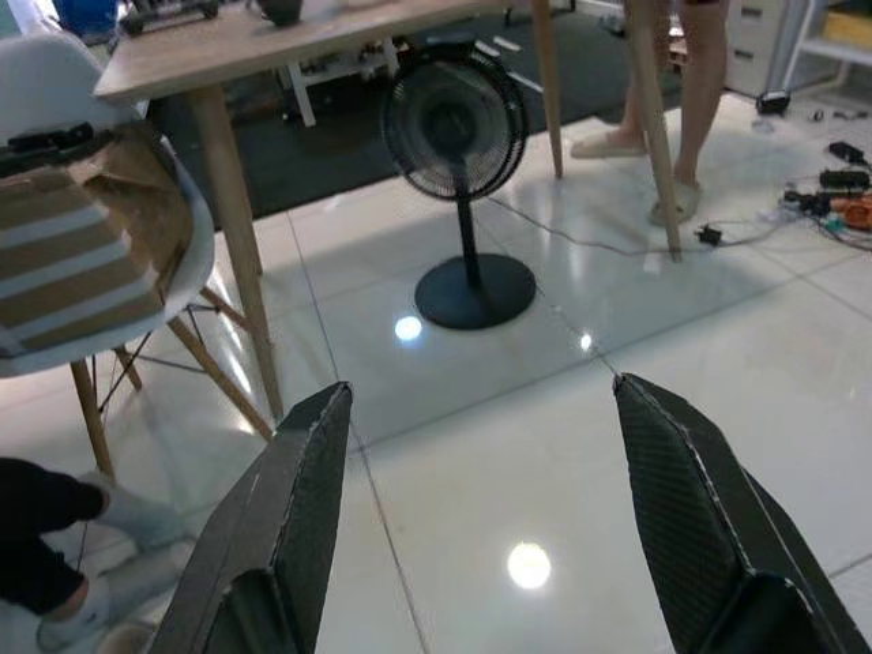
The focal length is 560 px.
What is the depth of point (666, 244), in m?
1.479
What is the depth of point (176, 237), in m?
0.994
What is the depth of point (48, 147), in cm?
89.8
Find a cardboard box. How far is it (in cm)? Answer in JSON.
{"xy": [96, 230], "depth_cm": 79.9}
